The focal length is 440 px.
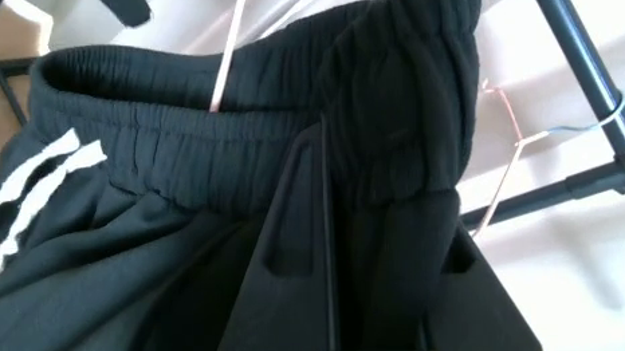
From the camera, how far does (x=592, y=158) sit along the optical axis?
58.8 centimetres

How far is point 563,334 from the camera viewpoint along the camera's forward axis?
699 millimetres

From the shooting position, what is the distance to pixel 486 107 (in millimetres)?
651

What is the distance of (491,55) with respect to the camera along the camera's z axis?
24.63 inches

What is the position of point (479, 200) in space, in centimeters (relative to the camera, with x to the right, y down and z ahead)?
(26.8, 4.0, 69.2)

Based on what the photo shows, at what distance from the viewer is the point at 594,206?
24.18 inches

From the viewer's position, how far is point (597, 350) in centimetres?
67.3

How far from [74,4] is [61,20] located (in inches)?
3.78

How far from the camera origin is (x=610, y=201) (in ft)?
1.959

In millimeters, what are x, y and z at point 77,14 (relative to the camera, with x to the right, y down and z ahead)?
(-674, -464, 1227)

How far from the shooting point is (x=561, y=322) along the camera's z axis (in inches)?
27.33

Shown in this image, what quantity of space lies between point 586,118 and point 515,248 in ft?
0.779

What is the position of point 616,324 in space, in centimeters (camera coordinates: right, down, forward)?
(45.6, 22.4, 64.3)

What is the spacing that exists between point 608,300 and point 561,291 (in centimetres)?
6.3

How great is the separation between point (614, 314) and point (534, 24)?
0.444m

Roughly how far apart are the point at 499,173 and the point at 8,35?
4.445ft

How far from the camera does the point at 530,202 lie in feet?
1.501
